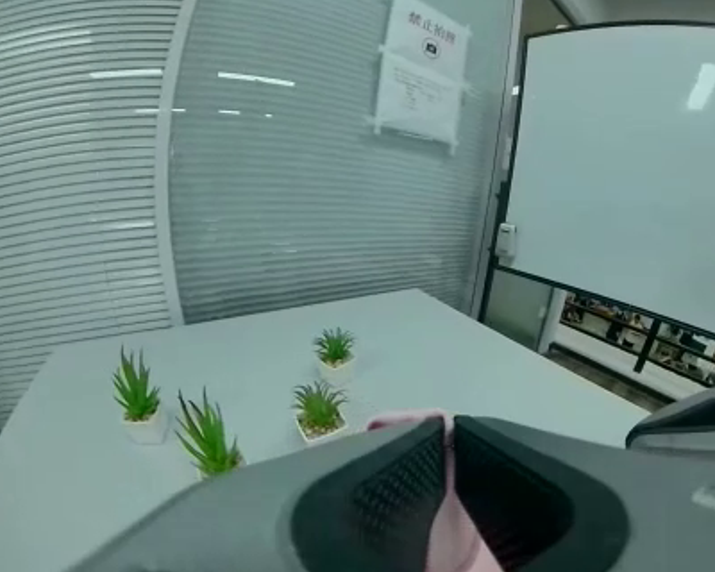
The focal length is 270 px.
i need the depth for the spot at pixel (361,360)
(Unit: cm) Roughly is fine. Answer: 50 cm.
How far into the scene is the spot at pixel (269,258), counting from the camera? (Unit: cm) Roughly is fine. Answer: 75 cm.
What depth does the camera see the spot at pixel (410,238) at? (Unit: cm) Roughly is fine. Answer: 92 cm.
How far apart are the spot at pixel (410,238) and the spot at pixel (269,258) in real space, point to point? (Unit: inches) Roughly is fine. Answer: 18 in.
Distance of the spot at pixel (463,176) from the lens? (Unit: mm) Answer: 929 mm.
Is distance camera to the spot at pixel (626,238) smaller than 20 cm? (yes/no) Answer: No.
